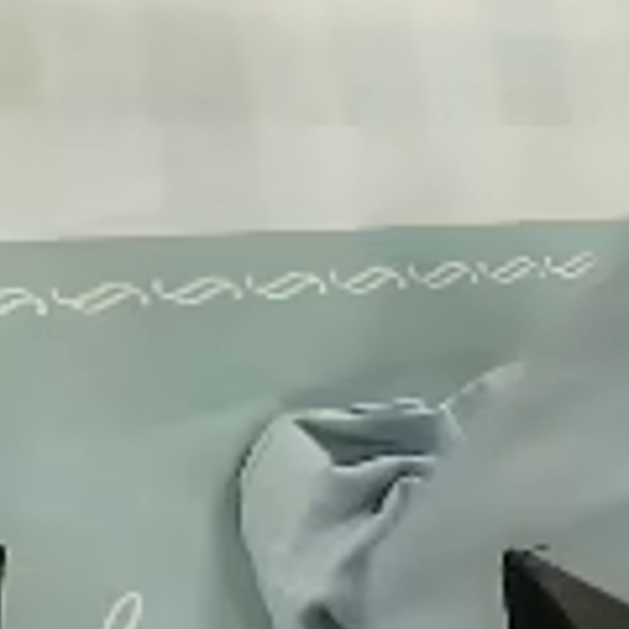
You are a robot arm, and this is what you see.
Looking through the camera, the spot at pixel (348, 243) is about 0.449m away.
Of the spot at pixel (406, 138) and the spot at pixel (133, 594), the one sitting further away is the spot at pixel (406, 138).
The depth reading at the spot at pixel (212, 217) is 0.419m.
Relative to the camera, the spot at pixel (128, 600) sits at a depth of 0.373m.
